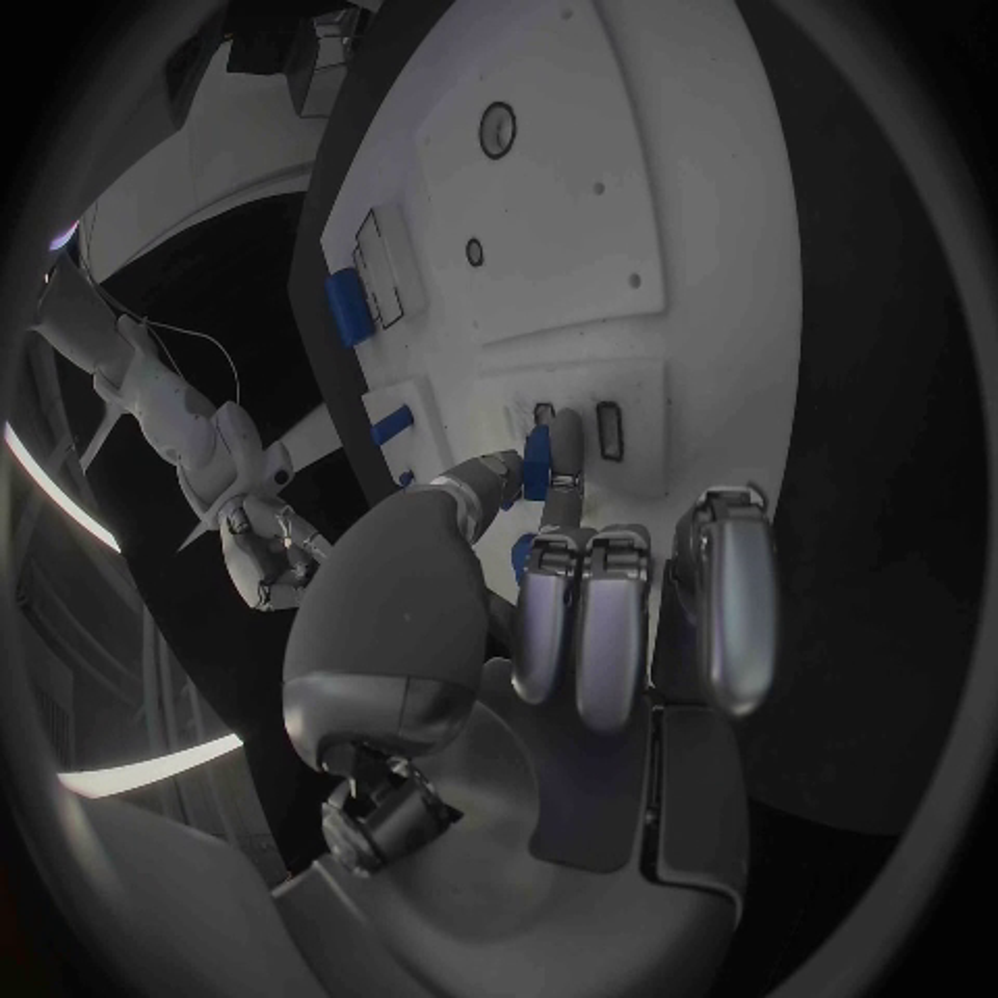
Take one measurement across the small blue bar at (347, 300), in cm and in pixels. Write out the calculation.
Real span ≈ 5.8 cm
Edge pixels: (338, 273), (361, 342)
Span in the image = √((361 - 338)² + (342 - 273)²) = 73 px
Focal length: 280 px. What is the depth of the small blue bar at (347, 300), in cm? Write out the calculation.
Distance = focal length · real span / span in the image = 280 · 5.8 / 73 = 22.2 cm
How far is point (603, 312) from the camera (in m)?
0.10
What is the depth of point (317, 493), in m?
1.20
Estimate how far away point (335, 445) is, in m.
1.33
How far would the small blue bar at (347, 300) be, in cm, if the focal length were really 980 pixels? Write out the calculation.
Distance = focal length · real span / span in the image = 980 · 5.8 / 73 = 77.9 cm
